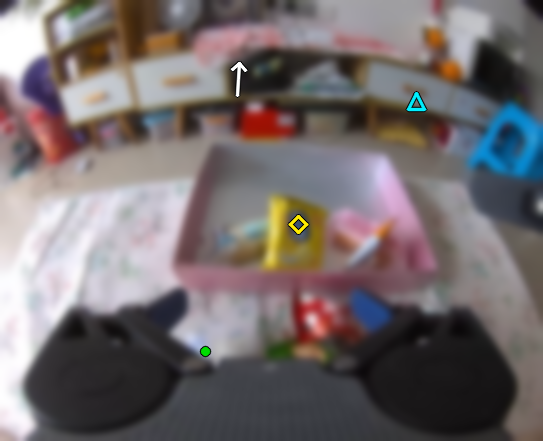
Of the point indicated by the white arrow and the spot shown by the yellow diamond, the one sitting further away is the point indicated by the white arrow.
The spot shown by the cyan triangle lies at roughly 875 millimetres from the camera.
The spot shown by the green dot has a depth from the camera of 199 millimetres.
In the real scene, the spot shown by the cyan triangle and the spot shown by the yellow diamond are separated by 1054 millimetres, point to point.
